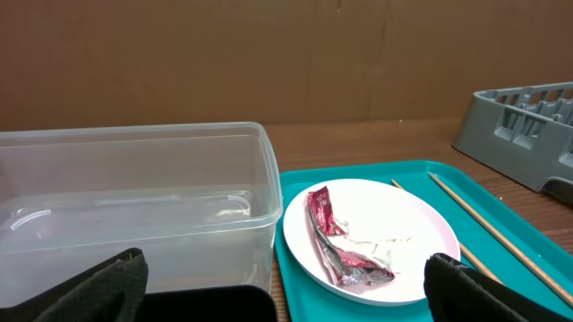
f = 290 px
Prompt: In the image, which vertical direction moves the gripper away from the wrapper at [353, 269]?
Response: Up

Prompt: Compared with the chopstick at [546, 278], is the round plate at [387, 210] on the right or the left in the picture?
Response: Left

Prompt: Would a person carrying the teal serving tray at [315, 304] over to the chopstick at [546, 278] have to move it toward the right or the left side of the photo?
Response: Right

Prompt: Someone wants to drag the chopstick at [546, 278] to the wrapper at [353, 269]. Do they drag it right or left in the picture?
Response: Left

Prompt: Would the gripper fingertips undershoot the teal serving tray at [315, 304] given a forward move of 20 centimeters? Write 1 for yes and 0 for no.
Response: 0

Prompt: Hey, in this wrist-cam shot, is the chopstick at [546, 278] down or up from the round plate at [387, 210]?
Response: Down

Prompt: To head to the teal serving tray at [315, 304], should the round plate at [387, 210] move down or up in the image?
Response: Down

